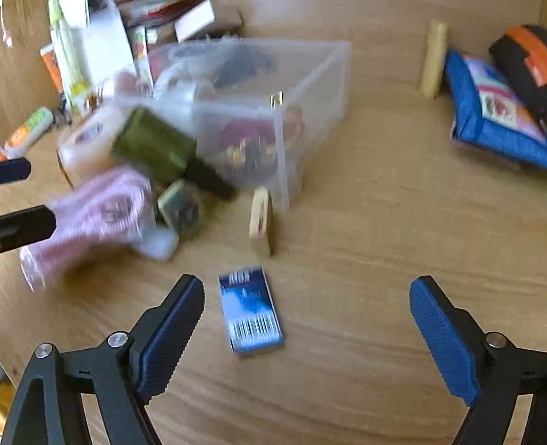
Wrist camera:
* **distance camera to the point at (x=233, y=394):** 5 in
* **distance between the point at (x=386, y=91) and the point at (x=233, y=394):** 14 in
* **the point at (x=404, y=359) distance from the point at (x=265, y=191):** 5 in
